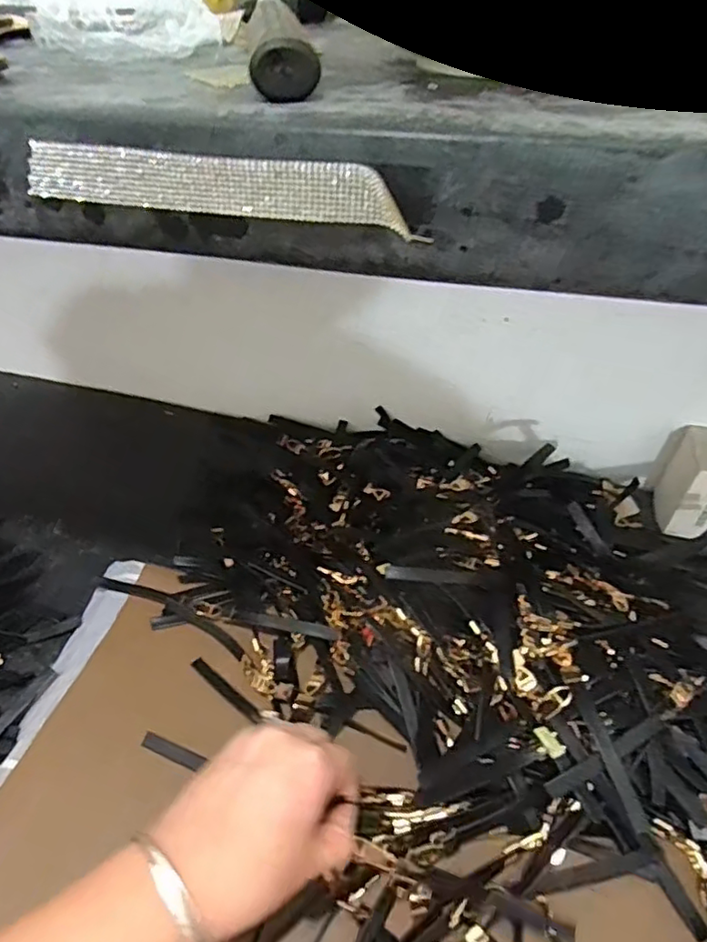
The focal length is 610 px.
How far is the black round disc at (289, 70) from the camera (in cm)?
22.3
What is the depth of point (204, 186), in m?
0.22
